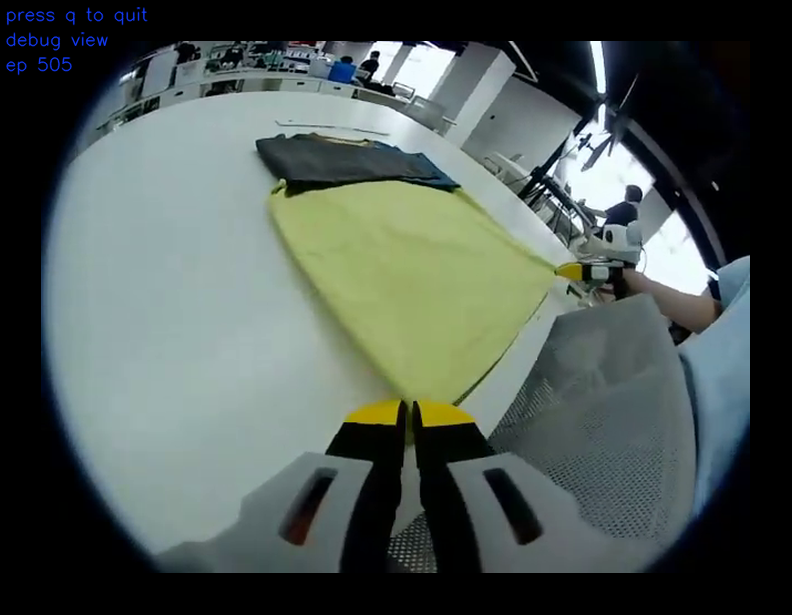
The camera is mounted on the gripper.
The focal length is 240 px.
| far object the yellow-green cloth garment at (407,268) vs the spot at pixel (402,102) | the spot at pixel (402,102) |
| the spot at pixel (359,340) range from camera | 153 millimetres |
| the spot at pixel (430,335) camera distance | 172 millimetres |
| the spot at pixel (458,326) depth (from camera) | 190 millimetres |
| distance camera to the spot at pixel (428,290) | 201 millimetres |
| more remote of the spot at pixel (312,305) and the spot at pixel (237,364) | the spot at pixel (312,305) |
